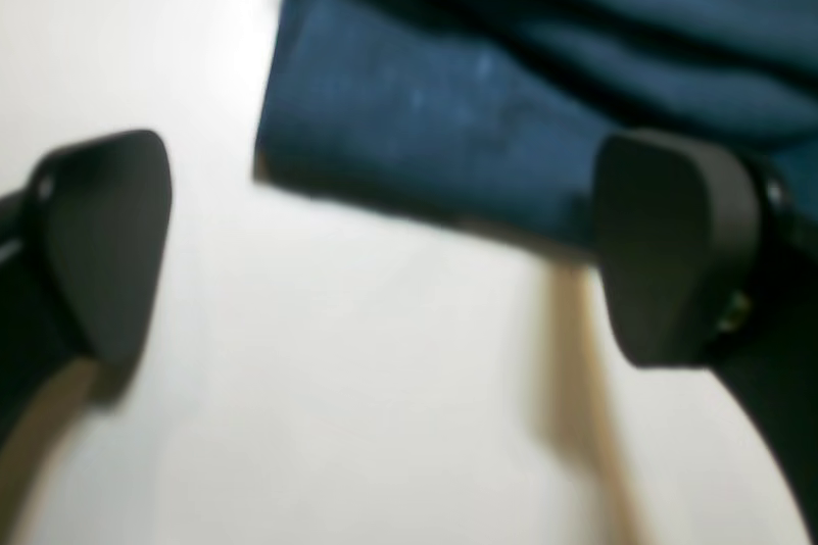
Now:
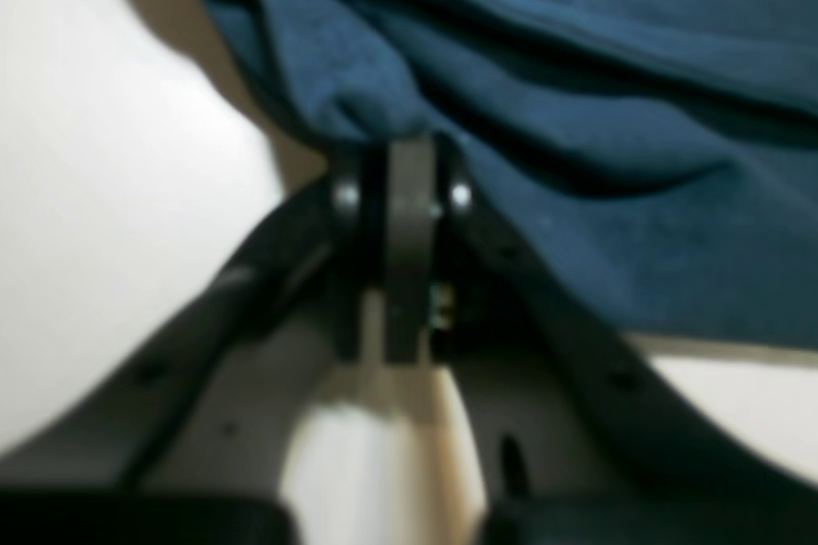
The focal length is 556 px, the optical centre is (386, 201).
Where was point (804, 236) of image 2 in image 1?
out of view
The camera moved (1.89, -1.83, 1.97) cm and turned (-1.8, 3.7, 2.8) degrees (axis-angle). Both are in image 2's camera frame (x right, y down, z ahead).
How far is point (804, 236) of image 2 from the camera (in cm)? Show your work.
Same point in image 1: out of view, so can't triangulate
Depth by eye ≈ 13.3 cm
